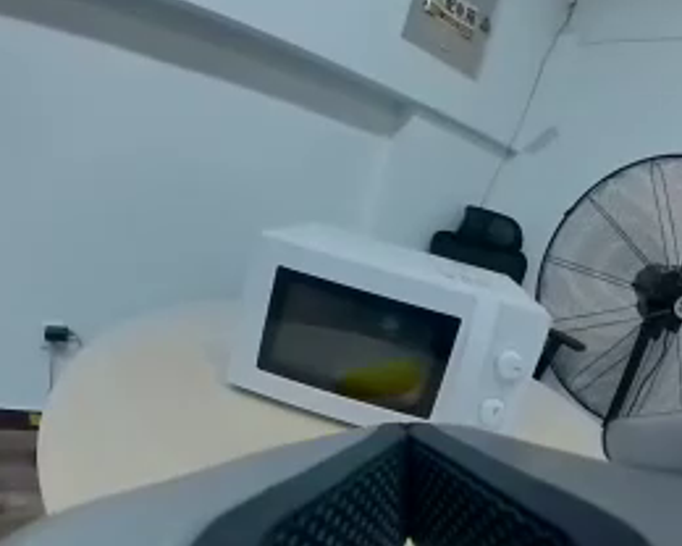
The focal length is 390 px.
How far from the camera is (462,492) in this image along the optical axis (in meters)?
0.09

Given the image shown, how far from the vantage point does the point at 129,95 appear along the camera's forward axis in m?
1.11

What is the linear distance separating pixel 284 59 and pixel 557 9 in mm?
1511

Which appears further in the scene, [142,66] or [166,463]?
[142,66]

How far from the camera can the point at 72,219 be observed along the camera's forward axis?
1.14m

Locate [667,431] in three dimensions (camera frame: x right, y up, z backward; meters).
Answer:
(0.144, -0.076, -0.139)

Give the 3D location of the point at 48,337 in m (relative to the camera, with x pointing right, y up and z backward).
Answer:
(-0.963, -0.224, -1.178)

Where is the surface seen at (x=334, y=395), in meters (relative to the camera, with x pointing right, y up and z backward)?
(-0.012, -0.183, -0.585)

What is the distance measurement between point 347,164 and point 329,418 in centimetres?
113.3

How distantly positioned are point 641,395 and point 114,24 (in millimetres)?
1929

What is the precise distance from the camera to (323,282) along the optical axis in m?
0.56

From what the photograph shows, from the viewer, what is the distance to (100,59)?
1.03 metres

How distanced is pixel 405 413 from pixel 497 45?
1.67 metres

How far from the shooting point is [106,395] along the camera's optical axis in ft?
1.69

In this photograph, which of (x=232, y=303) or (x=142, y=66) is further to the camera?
(x=142, y=66)

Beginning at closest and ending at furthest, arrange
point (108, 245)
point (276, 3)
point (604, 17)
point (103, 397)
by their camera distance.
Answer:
point (103, 397), point (276, 3), point (108, 245), point (604, 17)

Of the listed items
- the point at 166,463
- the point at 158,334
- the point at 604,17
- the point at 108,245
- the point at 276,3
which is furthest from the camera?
the point at 604,17

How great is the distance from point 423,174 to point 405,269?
1175 mm

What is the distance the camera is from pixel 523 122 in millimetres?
1763

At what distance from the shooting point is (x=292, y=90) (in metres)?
1.34

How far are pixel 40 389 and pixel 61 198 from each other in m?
0.67

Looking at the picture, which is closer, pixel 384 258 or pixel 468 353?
pixel 468 353

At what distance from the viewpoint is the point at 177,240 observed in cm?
131.8
